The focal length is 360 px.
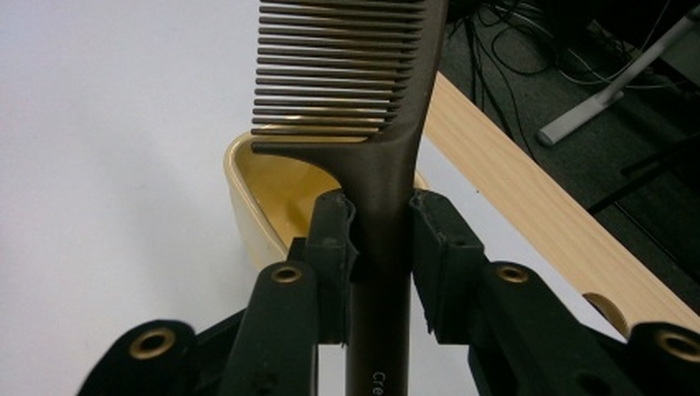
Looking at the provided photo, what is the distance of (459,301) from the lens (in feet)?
0.248

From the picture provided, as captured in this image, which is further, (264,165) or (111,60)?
(111,60)

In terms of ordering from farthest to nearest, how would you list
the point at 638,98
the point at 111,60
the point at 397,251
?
1. the point at 638,98
2. the point at 111,60
3. the point at 397,251

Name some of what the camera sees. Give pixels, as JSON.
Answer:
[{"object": "cup", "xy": [273, 193]}]

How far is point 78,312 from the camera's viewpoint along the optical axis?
0.222 meters

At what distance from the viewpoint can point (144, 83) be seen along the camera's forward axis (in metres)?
0.314

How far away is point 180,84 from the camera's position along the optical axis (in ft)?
1.048

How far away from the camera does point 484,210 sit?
0.994 ft

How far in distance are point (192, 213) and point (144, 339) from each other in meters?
0.222

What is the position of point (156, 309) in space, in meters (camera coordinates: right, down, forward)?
(-0.124, 0.072, 0.229)

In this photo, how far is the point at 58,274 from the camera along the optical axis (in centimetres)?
23.0

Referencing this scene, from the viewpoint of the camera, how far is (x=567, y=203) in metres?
0.348

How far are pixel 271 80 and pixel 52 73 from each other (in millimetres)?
319

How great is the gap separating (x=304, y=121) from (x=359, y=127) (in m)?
0.015

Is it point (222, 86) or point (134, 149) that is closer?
point (134, 149)

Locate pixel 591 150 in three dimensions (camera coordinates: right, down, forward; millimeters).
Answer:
(883, -170, 1298)

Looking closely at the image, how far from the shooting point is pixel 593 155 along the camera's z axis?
4.223 feet

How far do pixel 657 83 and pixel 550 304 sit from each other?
1880mm
